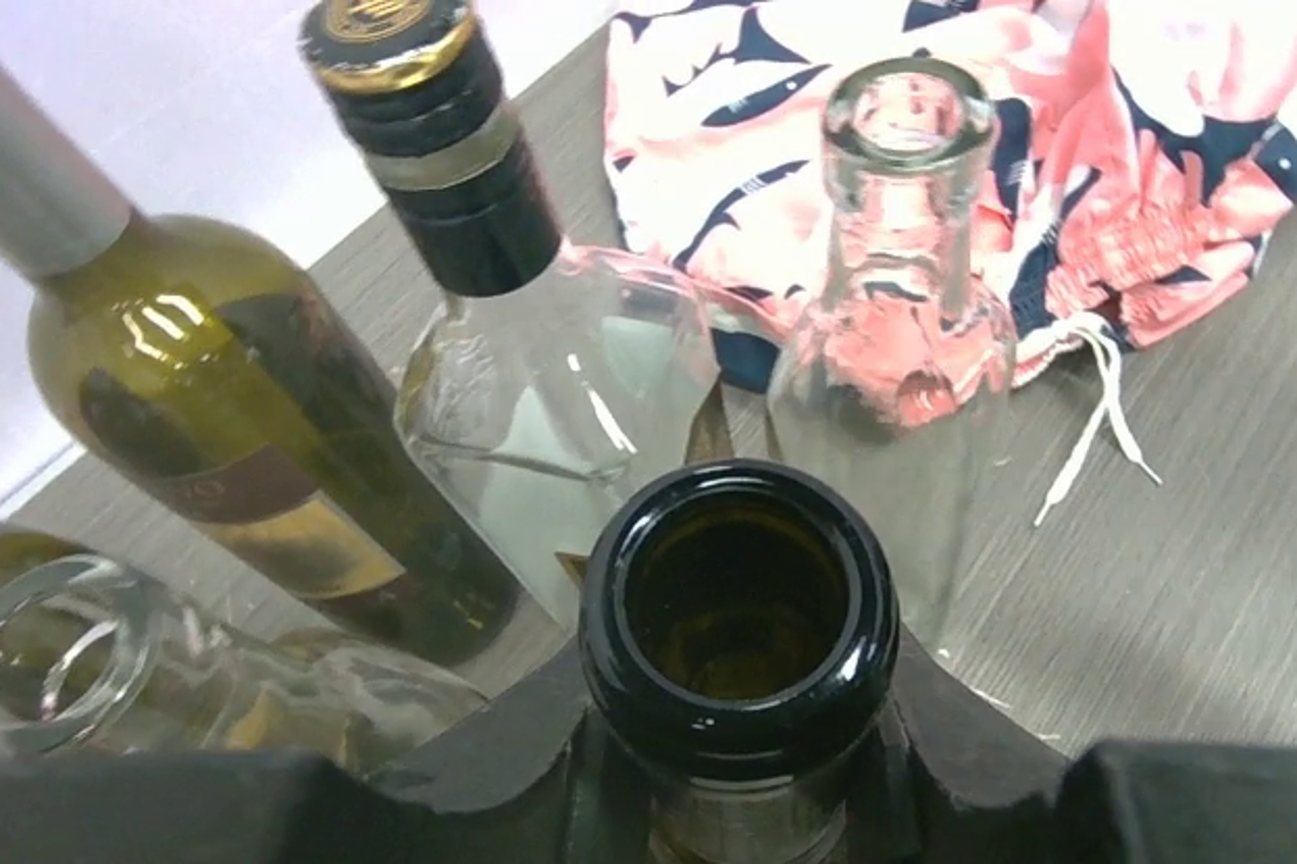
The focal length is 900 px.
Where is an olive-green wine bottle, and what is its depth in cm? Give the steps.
Position in the image: (211, 379)
Edges: (91, 451), (250, 233)
Size in pixels = sqrt((250 - 91)^2 + (451 - 233)^2) = 270 px
Actual size ≈ 7.0 cm
Depth = focal length * actual size / size in pixels = 900 * 7.0 / 270 = 23.3 cm
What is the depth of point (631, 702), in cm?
8.7
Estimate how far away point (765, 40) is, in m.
0.52
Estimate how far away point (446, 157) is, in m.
0.15
